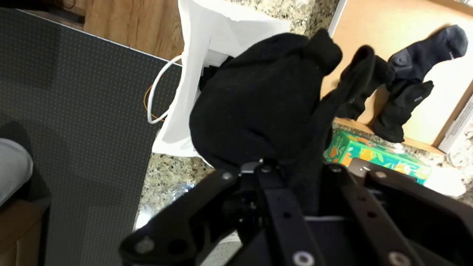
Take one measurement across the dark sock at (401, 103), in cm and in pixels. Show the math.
Real size ≈ 15.5 cm
Edges: (382, 138), (414, 81)
Apparent size = sqrt((414 - 382)^2 + (138 - 81)^2) = 65 px
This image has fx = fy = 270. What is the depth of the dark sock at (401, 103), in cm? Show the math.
Distance = focal length * real size / apparent size = 270 * 15.5 / 65 = 64.4 cm
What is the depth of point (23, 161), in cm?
165.1
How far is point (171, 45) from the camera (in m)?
1.481
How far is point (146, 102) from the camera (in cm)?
158.2
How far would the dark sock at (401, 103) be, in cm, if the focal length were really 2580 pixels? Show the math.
Distance = focal length * real size / apparent size = 2580 * 15.5 / 65 = 615.2 cm
